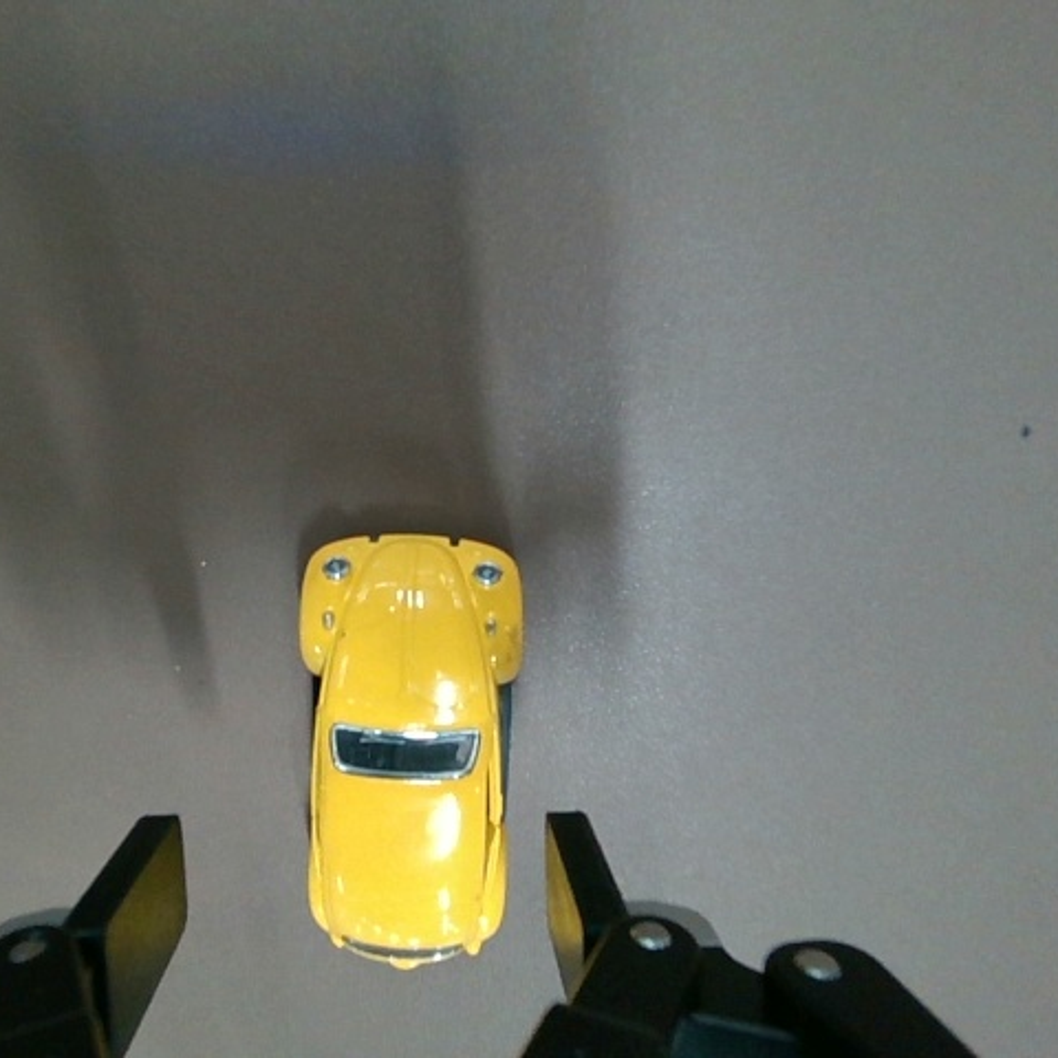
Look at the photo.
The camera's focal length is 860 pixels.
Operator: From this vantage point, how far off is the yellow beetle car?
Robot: It's about 15.9 centimeters away.
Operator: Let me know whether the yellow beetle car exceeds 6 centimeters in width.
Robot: No.
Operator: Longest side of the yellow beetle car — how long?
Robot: around 8.7 centimeters
